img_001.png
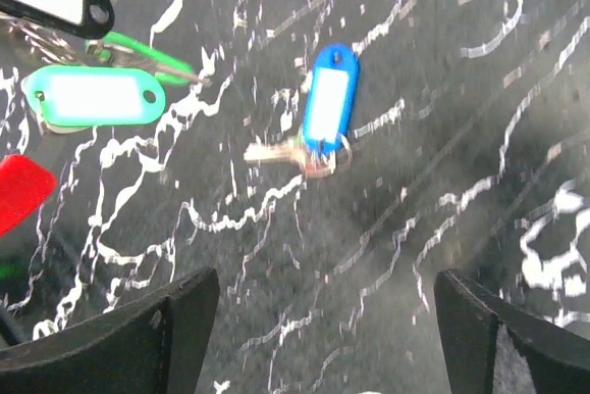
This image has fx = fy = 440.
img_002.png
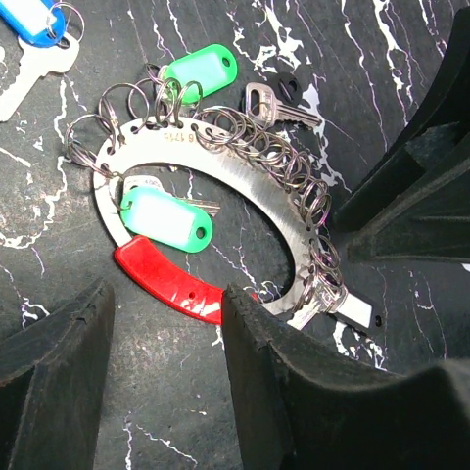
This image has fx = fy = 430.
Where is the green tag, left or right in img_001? left
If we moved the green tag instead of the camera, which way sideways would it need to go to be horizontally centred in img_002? right
